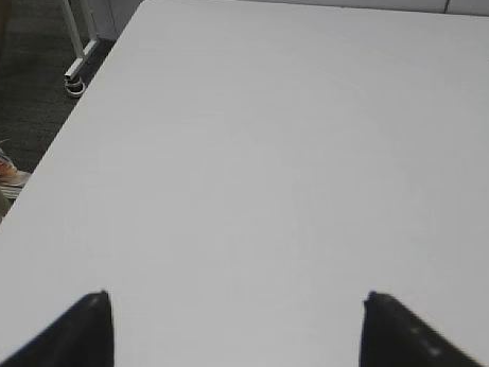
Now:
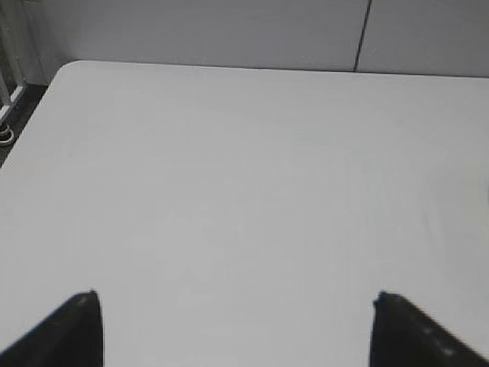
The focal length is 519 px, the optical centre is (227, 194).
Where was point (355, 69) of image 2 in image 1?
[446, 10]
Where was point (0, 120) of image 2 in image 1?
[73, 72]
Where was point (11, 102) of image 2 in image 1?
[84, 55]
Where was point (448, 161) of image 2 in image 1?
out of view
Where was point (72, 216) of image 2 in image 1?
[152, 137]
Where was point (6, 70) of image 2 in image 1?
[81, 26]
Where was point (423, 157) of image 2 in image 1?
out of view
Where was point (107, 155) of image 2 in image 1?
[187, 83]
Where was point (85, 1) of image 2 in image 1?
out of view
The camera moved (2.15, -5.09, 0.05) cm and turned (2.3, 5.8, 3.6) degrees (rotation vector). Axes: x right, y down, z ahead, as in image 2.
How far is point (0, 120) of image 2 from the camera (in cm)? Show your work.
In image 1: (73, 72)
Lens distortion: small
Corrected for the turn = (73, 72) rotated by (-2.3, -5.8, -3.6) degrees = (8, 102)
Shift in y = 102 - 120 = -18 px
Pixels from centre = 102 - 194 = -92 px
Depth = (focal length × move down - pixels from centre × move ahead) / shift = (519 × (-5.09) - (-92) × 0.05) / (-18) = (-2641.71 - (-4.6)) / (-18) = -2637.11 / (-18) = 146.5 cm
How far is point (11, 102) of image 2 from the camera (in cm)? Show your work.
In image 1: (84, 55)
Lens distortion: small
Corrected for the turn = (84, 55) rotated by (-2.3, -5.8, -3.6) degrees = (19, 84)
Shift in y = 84 - 102 = -18 px
Pixels from centre = 84 - 194 = -110 px
Depth = (focal length × move down - pixels from centre × move ahead) / shift = (519 × (-5.09) - (-110) × 0.05) / (-18) = (-2641.71 - (-5.5)) / (-18) = -2636.21 / (-18) = 146.5 cm
